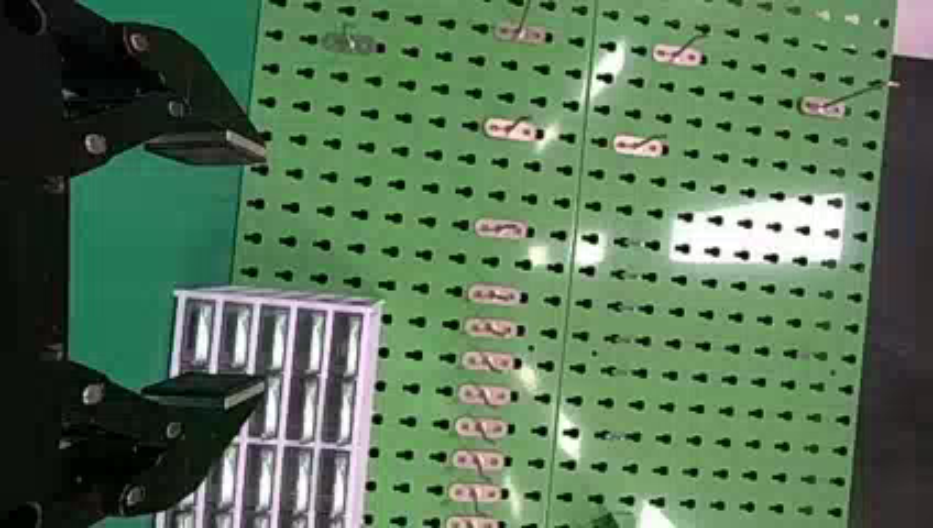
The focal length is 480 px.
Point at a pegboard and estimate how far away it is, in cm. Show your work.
Location: (685, 269)
Edges: (236, 264), (870, 264)
Apparent size = 870 - 236 = 634 px
True size ≈ 99.0 cm
Depth = focal length * true size / apparent size = 480 * 99.0 / 634 = 75.0 cm
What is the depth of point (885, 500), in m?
0.84
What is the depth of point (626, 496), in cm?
73.2
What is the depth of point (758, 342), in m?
0.75
